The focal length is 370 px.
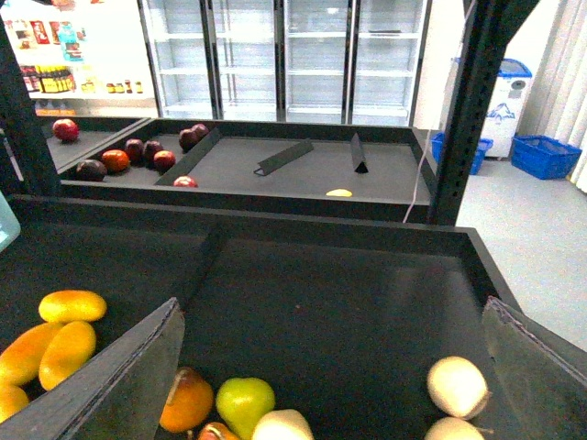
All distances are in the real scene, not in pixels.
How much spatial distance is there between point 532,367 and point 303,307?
2.110ft

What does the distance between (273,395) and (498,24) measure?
2.341 feet

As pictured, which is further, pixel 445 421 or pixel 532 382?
pixel 445 421

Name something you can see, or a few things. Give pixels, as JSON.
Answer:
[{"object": "pears", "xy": [188, 399]}]

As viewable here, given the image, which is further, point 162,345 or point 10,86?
point 10,86

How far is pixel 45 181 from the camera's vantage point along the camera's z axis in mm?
980

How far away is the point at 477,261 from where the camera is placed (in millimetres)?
745

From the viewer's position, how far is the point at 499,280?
0.69 m

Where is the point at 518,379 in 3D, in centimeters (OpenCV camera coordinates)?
(5.3, 3.6, 8.5)

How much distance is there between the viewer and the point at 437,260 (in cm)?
81.6

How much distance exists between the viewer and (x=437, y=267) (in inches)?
31.41

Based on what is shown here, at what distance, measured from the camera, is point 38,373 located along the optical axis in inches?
21.02

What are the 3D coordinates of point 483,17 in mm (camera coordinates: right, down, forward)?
(331, -361, 631)

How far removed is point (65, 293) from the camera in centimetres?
65.0

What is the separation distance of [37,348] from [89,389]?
2.010 feet

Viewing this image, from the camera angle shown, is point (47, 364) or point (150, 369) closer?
point (150, 369)

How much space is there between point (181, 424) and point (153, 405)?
436 mm

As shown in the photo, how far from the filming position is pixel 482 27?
2.078ft
